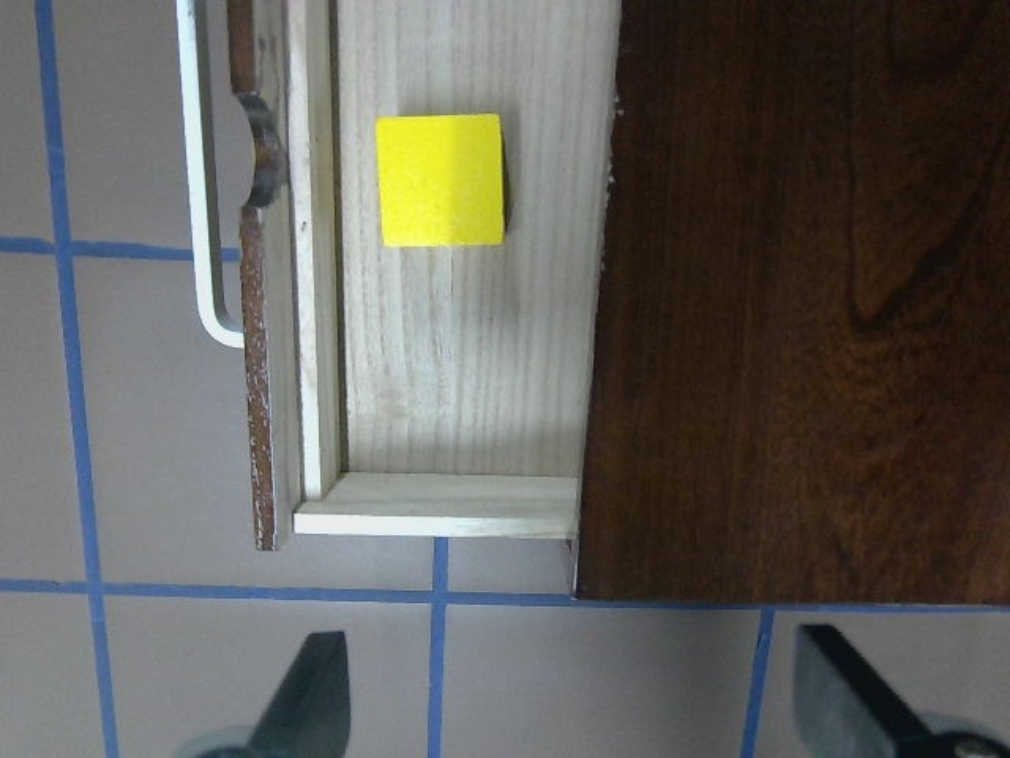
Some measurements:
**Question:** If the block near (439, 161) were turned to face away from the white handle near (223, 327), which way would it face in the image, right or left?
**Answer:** right

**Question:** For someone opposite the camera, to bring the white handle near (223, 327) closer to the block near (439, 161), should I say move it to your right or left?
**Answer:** left

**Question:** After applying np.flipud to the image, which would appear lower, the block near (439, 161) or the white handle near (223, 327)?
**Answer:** the block

